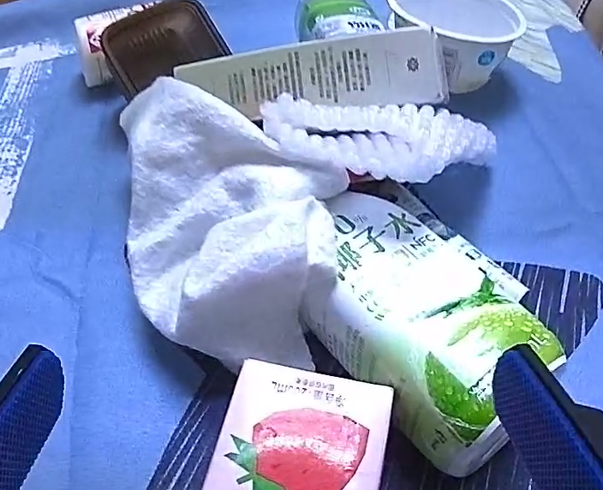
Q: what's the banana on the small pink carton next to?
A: It's a strawberry, not a banana.
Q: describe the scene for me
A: A cluttered pile of household items sits on a blue cloth, seen between two dark blue gripper fingers. A white cloth, a green and white coconut water package and a pink strawberry carton are in front. Behind them are a white braided band, a pale box with printed text, a brown tray and a white tub.
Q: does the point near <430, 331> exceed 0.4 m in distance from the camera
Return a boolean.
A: false
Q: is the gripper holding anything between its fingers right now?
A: No, the strawberry carton and the other items are just lying on the surface.
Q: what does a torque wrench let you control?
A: How tightly a bolt or nut is turned
